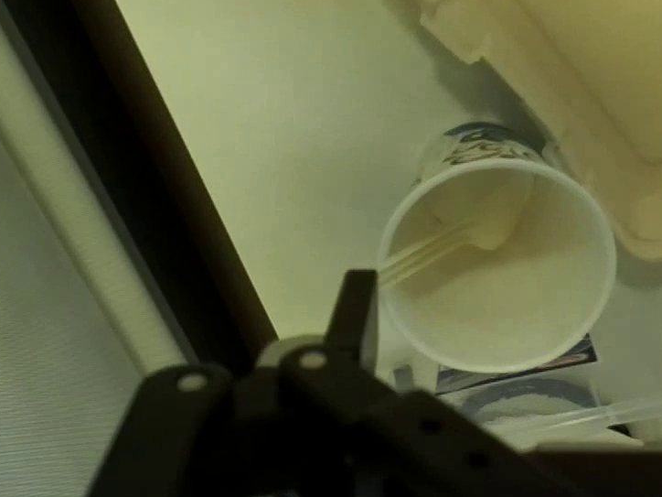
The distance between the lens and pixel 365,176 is 35.2 centimetres.
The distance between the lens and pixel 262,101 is 34.2 centimetres.
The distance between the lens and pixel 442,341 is 25.5 centimetres.
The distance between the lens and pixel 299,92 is 33.8 centimetres.
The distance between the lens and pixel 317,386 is 11.0 centimetres.
